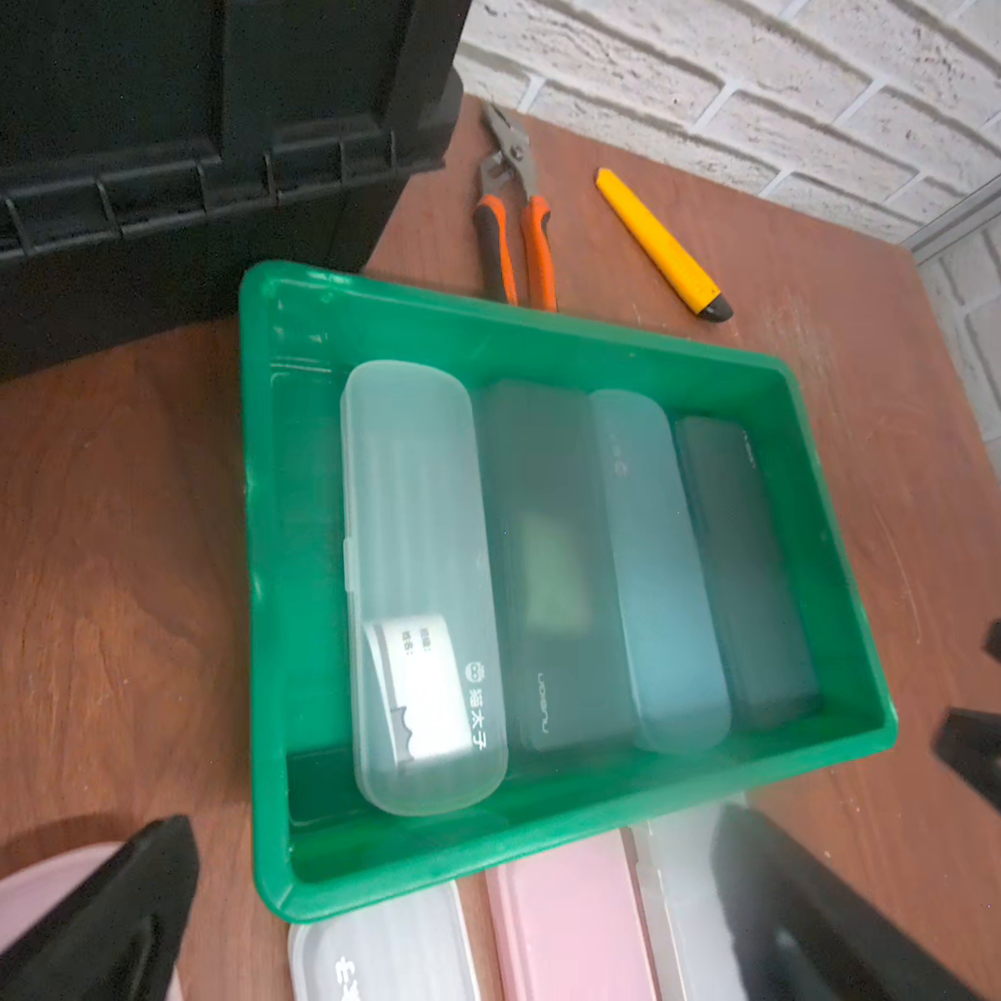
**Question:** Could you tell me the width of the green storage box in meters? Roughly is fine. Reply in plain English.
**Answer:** Approximately 0.25 m.

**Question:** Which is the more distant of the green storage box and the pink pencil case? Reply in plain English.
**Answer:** That would be the pink pencil case.

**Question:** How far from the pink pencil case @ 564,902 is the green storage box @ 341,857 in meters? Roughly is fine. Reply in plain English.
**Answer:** Estimated: 0.13 m.

